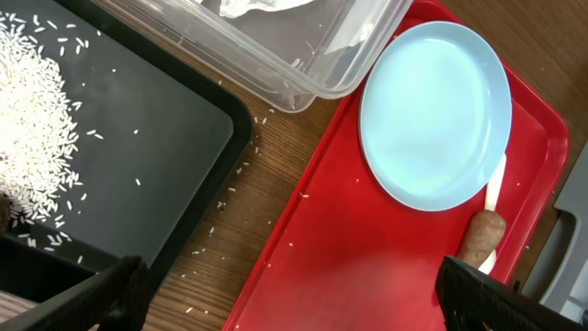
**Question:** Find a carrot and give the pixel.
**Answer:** I can't spot any carrot.

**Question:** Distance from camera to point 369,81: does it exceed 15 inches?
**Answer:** No.

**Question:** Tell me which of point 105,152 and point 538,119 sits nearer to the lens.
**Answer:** Checking point 105,152 against point 538,119, the one with less depth is point 105,152.

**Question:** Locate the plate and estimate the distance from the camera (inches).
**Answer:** 433,116, 12.2 inches

